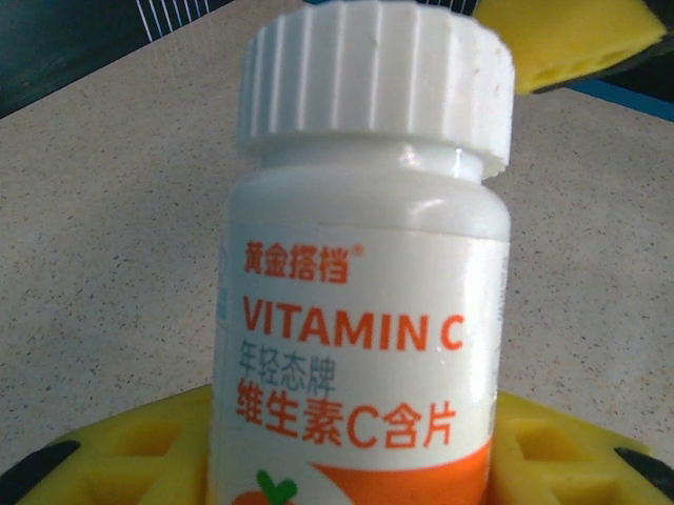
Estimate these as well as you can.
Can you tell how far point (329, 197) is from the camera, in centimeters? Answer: I'd estimate 4.6 centimeters.
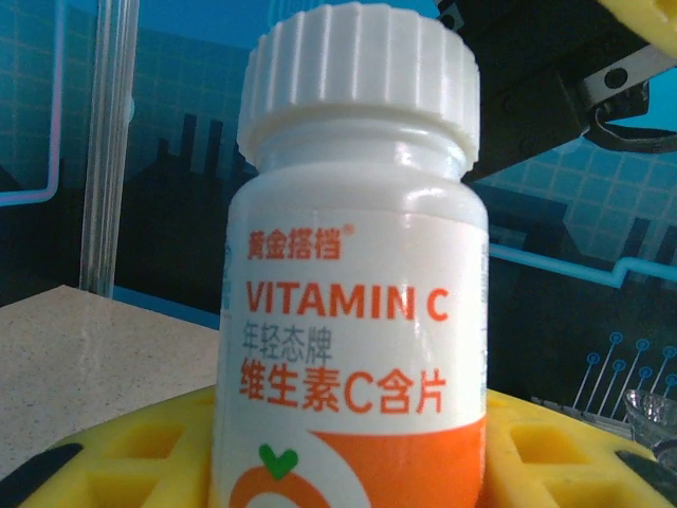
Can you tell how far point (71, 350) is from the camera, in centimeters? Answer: I'd estimate 49.1 centimeters.
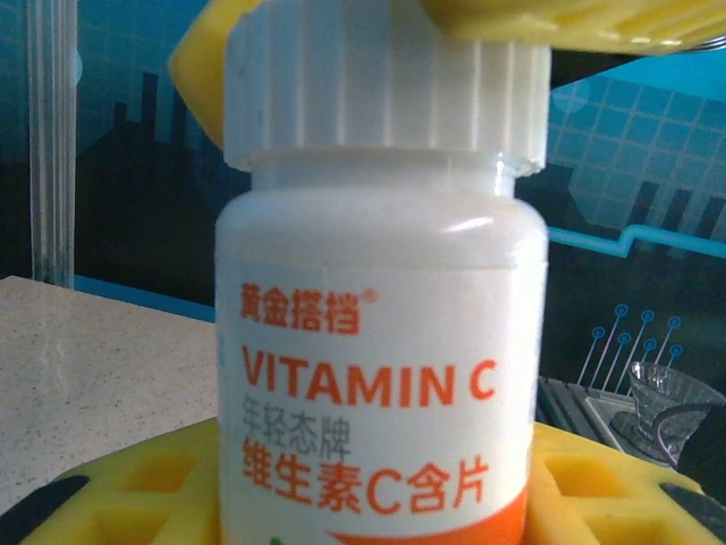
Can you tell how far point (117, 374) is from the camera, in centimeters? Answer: I'd estimate 45.1 centimeters.
